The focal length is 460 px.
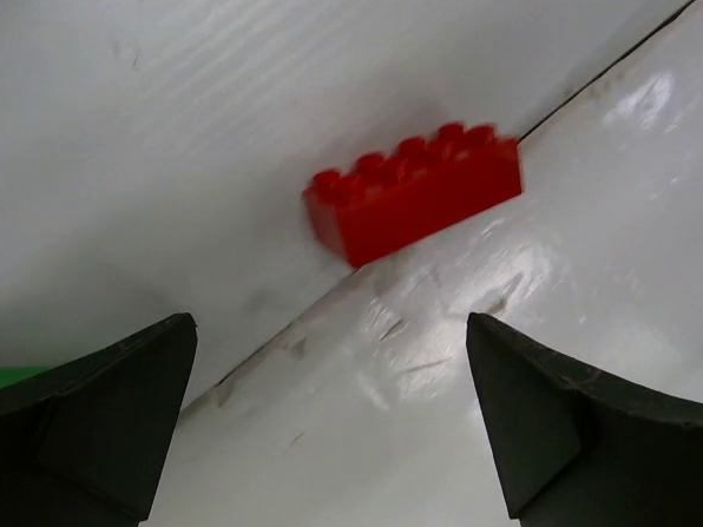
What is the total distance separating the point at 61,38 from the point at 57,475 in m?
0.103

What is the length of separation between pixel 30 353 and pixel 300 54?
0.121m

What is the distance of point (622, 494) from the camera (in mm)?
67

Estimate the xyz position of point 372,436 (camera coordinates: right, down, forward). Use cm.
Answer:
(0.9, 7.4, 19.6)

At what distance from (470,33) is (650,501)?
5.81 inches

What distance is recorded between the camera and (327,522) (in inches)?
7.83

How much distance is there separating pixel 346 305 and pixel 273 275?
31mm

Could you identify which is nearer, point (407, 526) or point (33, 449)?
point (33, 449)

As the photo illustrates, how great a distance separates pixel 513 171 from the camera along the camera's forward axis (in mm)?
147

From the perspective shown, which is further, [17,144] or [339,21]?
[339,21]

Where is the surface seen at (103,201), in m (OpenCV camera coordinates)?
(-0.071, -0.018, 0.131)

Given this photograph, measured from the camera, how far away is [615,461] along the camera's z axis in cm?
6.8

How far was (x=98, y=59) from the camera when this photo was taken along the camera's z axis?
120mm

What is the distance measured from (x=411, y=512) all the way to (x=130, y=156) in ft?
0.644

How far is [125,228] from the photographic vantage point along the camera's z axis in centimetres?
13.5

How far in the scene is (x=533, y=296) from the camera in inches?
8.12

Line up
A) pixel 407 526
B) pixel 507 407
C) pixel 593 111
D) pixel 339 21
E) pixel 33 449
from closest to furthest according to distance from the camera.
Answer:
pixel 33 449
pixel 507 407
pixel 339 21
pixel 593 111
pixel 407 526

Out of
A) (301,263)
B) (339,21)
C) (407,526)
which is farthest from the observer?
(407,526)

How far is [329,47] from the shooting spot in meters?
0.142

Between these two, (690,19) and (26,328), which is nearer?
(26,328)

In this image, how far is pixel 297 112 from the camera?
144mm

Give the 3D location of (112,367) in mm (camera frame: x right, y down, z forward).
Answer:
(-52, 23, 98)

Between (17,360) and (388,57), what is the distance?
0.485ft
